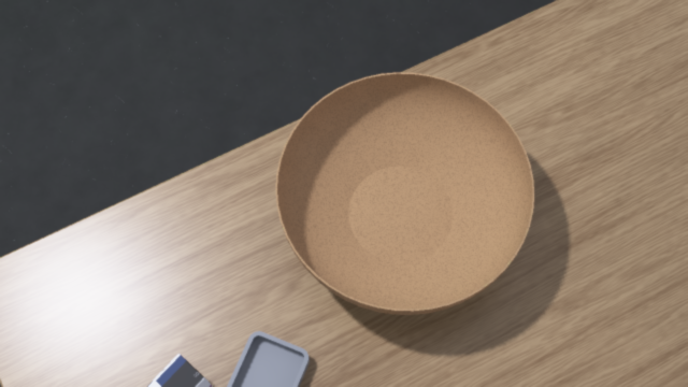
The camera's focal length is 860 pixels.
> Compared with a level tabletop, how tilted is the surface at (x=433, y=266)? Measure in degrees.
24 deg
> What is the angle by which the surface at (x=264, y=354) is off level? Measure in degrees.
0 deg
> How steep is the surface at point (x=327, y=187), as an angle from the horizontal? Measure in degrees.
29 deg
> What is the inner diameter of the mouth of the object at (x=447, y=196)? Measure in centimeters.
22.0 cm
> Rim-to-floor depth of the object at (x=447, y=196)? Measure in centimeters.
6.9 cm
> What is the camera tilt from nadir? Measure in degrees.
22 deg
